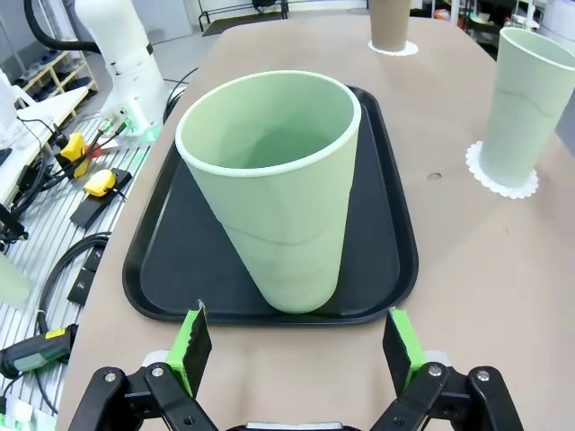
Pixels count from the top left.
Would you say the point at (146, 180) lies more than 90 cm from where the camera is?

no

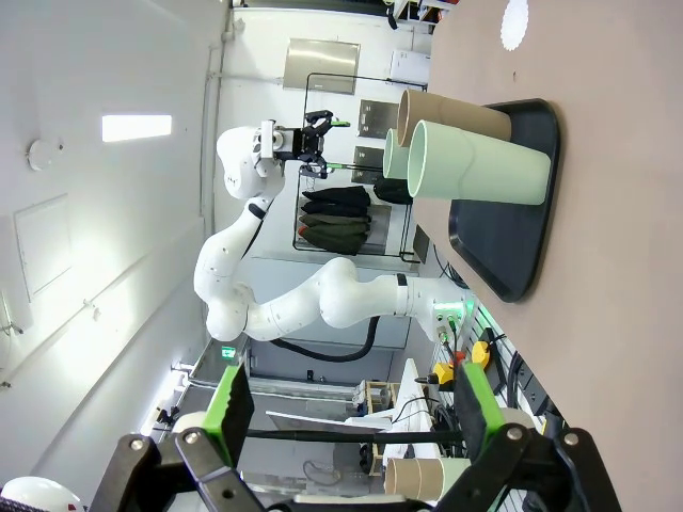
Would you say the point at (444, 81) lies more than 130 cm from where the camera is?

no

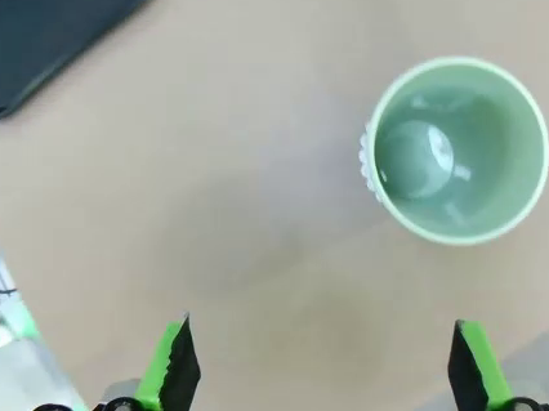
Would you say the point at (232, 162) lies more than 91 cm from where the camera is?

no

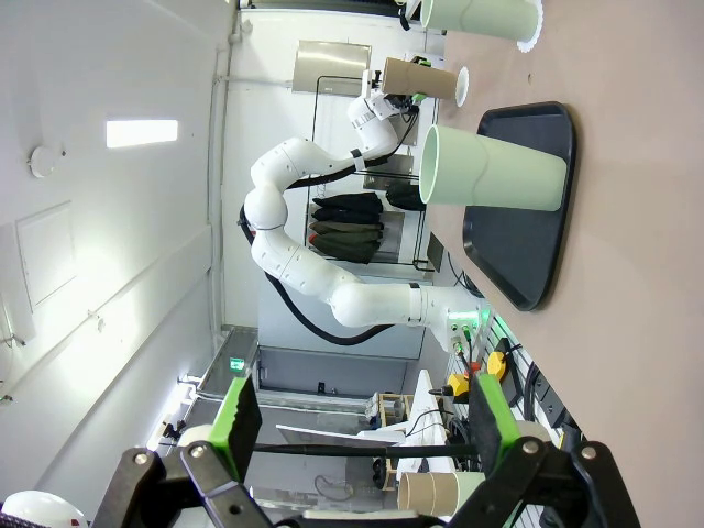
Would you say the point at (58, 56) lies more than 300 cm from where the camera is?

no

